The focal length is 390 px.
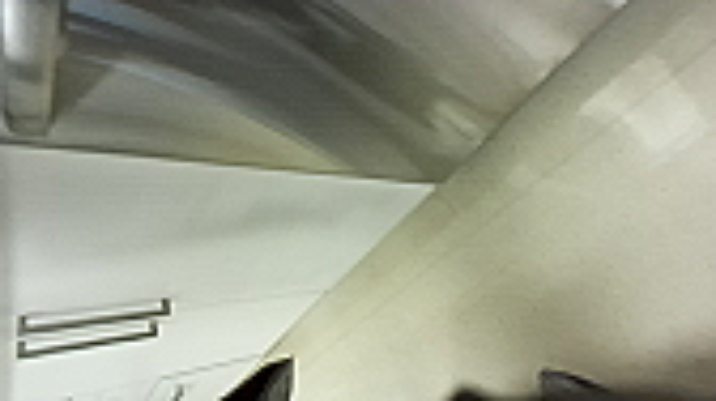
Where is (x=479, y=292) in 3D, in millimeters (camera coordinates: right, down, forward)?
(271, 204, 855)

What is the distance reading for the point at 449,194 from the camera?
0.92m

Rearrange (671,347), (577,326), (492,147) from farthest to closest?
(492,147), (577,326), (671,347)

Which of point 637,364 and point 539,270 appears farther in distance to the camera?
point 539,270

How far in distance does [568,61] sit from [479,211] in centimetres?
34.0

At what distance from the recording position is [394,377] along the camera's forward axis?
40.93 inches

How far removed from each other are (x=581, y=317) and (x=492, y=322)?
181 mm

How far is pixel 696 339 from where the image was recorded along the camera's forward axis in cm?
58.7

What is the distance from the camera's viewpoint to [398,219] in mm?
998

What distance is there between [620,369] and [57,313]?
1012 mm

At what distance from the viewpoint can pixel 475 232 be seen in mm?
865

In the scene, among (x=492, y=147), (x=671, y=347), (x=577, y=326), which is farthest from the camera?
(x=492, y=147)

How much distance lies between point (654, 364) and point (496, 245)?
32.2 cm

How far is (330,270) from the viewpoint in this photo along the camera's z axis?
3.441ft

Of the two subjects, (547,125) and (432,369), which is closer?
(547,125)

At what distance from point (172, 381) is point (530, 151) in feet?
3.81

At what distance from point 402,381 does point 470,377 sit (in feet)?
0.72

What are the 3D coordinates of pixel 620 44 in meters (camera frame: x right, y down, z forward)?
(0.456, -0.271, 0.667)

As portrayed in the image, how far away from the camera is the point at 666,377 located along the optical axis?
2.008 ft

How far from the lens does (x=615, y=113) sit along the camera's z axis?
0.67 meters

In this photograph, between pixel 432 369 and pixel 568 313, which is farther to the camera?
pixel 432 369

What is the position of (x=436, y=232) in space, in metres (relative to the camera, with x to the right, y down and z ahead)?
(0.196, 0.079, 0.946)

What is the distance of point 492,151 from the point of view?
84.0 cm
